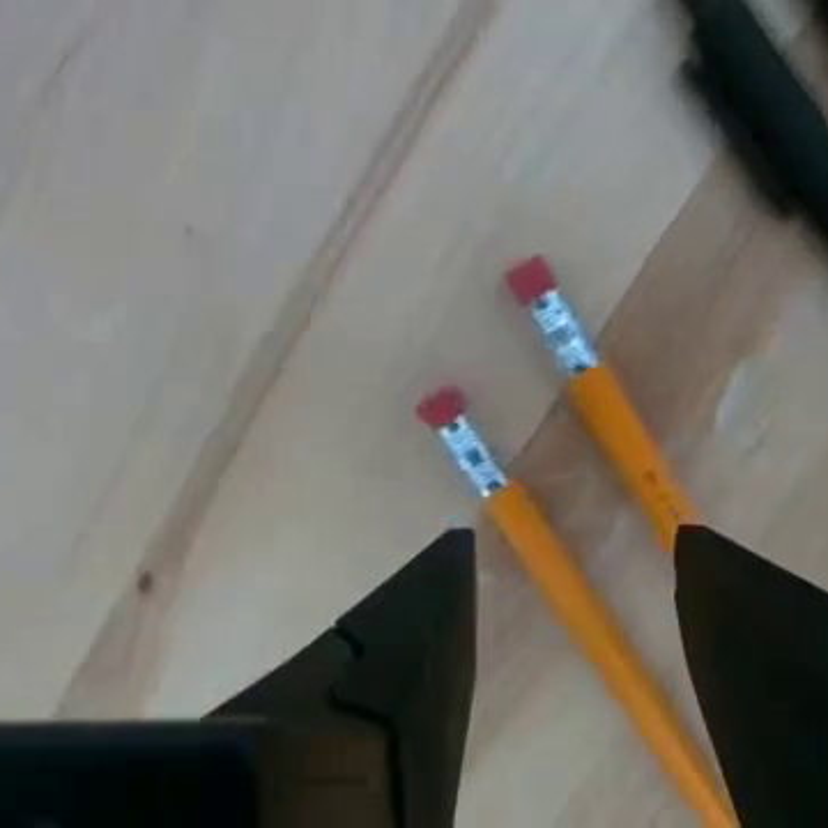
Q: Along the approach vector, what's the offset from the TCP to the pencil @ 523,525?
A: 0.016 m.
